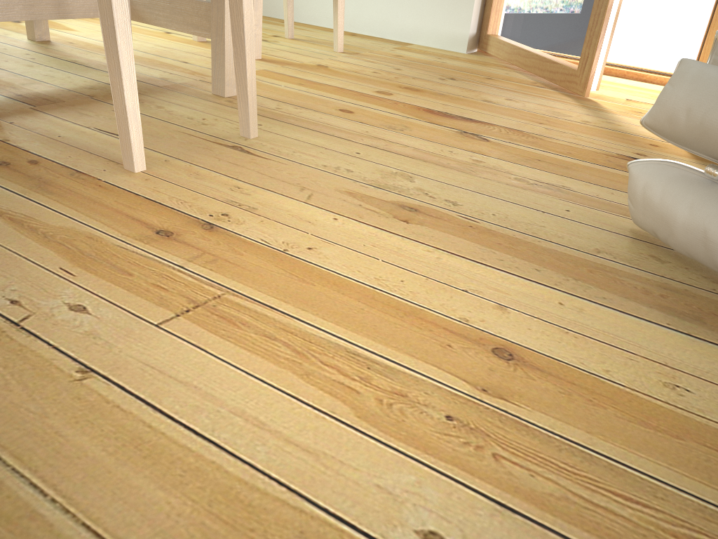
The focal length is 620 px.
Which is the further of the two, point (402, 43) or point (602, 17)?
point (402, 43)

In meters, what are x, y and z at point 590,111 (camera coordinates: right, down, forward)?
(0.74, -0.44, 1.98)

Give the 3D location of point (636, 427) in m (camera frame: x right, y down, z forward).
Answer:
(0.29, 0.18, 0.64)

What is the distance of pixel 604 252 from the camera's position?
3.37 feet

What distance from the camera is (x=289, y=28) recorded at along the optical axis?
2707 mm

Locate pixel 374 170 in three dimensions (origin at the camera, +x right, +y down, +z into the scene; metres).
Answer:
(0.03, -0.17, 1.28)

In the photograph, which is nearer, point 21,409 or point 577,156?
point 21,409

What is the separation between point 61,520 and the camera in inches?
18.9

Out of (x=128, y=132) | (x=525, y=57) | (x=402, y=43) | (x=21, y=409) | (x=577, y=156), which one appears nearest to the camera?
(x=21, y=409)

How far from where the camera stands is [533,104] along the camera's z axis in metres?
2.00

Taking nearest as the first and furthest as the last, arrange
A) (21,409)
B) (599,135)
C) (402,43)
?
(21,409) < (599,135) < (402,43)

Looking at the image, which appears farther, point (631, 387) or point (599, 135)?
point (599, 135)

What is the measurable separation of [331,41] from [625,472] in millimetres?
2495

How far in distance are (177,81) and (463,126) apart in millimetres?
839

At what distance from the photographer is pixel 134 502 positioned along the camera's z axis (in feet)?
1.64

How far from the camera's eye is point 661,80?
256 centimetres

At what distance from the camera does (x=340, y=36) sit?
2511 mm

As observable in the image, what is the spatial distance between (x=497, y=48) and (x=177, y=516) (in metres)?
2.59

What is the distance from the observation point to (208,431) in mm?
580

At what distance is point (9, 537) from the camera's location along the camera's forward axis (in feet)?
1.52

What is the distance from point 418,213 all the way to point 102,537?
2.46 feet

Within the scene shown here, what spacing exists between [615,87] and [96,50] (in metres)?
1.92

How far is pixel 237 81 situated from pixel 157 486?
1011mm
